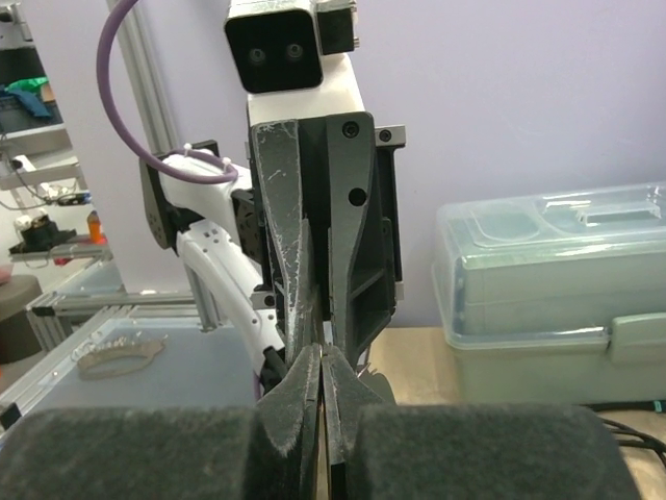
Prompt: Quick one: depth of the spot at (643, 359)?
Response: 48.2 cm

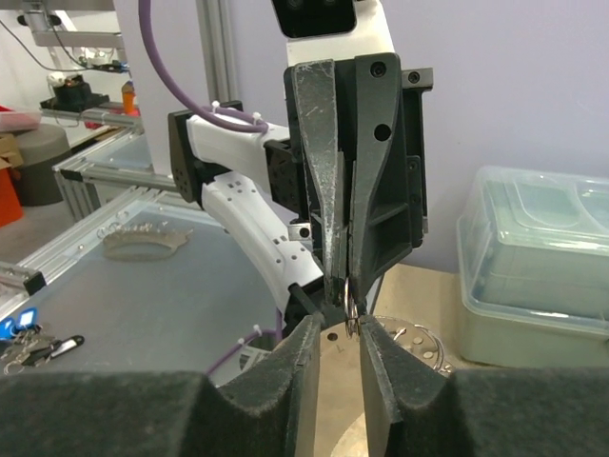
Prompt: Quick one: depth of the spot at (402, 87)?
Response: 20.9 cm

